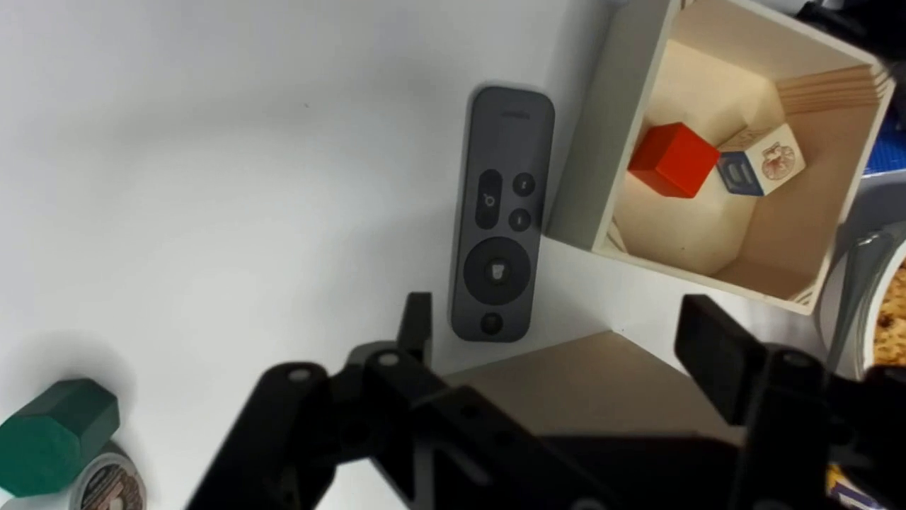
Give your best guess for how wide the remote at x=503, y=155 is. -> ~5 cm
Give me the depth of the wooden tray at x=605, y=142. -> ~26 cm
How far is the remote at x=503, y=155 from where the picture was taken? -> ~28 cm
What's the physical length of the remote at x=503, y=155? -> ~14 cm
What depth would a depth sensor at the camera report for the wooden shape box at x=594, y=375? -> ~26 cm
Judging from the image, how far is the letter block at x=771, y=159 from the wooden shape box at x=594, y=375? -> ~15 cm
